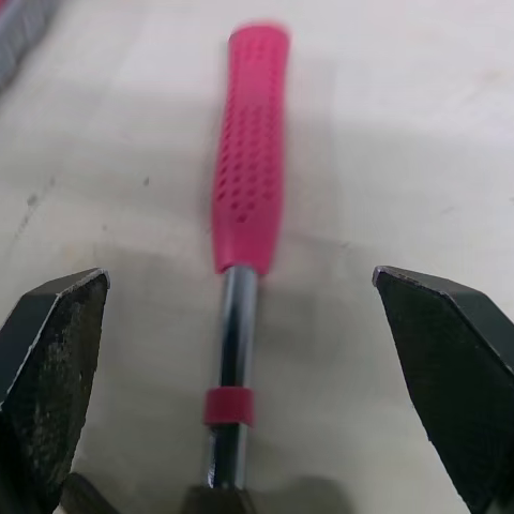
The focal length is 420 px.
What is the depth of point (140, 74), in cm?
15.8
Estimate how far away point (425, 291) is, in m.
0.077
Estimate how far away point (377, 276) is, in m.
0.100
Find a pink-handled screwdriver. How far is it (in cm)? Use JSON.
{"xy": [248, 179], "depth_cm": 12.1}
